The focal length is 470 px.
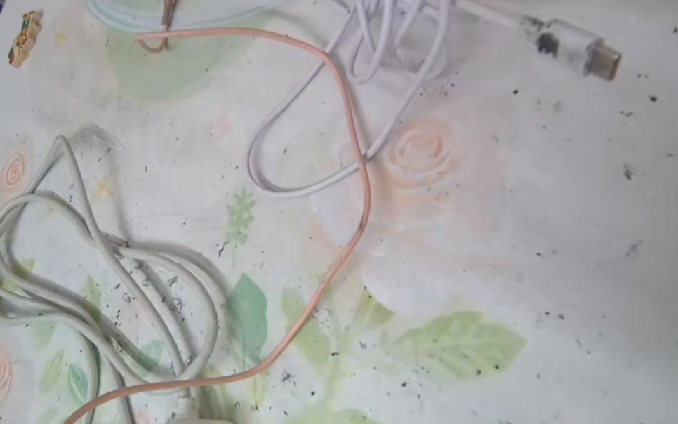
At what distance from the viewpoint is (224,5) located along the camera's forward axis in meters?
0.346

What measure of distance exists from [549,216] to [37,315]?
1.090 feet

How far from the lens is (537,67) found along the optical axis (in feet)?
0.806

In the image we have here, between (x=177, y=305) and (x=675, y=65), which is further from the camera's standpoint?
(x=177, y=305)

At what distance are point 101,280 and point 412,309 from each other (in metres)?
0.229

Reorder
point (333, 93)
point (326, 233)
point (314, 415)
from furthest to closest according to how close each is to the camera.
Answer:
point (333, 93), point (326, 233), point (314, 415)

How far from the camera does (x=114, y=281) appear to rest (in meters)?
0.319

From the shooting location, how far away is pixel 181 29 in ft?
1.179

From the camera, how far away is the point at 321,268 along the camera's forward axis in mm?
260

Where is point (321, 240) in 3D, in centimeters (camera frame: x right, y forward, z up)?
(-1.2, 26.5, -1.6)

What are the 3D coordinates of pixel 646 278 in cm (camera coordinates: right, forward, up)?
(11.6, 20.8, -2.5)

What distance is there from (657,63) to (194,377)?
256 millimetres

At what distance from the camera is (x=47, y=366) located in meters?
0.325

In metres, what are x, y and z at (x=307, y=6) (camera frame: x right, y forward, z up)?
(-0.023, 0.313, 0.123)

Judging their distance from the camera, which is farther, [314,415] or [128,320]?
[128,320]

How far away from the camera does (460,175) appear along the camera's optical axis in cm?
24.5

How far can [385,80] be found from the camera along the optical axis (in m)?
0.275

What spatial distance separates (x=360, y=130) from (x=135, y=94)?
0.202m

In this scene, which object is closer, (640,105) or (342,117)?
(640,105)

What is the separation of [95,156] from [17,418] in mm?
204

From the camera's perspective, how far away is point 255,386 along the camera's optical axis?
25.6cm

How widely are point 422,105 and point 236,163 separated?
11.9 cm

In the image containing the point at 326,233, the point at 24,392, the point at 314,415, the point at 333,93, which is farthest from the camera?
the point at 24,392
